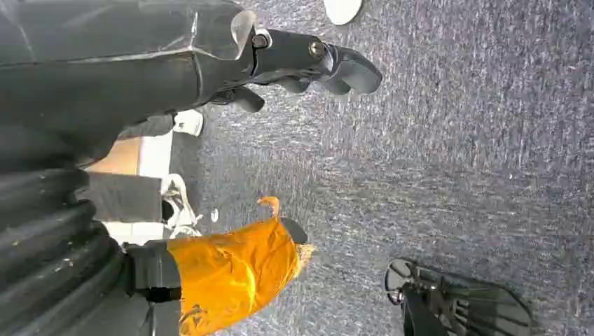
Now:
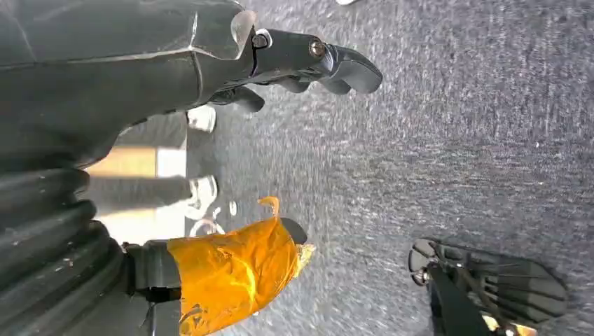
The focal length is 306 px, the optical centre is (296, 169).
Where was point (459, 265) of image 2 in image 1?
[432, 287]
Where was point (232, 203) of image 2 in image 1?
[214, 210]
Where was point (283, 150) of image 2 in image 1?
[269, 161]
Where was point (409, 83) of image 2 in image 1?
[395, 107]
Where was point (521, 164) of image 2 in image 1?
[495, 194]
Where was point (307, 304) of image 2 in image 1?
[284, 317]
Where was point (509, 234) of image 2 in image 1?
[481, 259]
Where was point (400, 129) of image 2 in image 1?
[384, 151]
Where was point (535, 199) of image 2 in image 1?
[506, 228]
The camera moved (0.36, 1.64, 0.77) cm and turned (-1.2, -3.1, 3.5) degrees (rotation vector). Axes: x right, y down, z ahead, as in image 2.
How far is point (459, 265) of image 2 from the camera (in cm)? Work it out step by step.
Same point in image 1: (432, 287)
Lens distortion: small
With the camera's turn undone = (432, 287) rotated by (1.2, 3.1, -3.5) degrees = (458, 274)
Parallax in y = 274 - 265 = 9 px, too small to triangulate
Depth by eye ~ 45.7 cm
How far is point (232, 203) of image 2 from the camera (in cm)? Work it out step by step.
Same point in image 1: (214, 210)
Lens distortion: small
With the camera's turn undone = (214, 210) rotated by (1.2, 3.1, -3.5) degrees = (234, 207)
Parallax in y = 207 - 203 = 4 px, too small to triangulate
Depth by eye ~ 102.5 cm
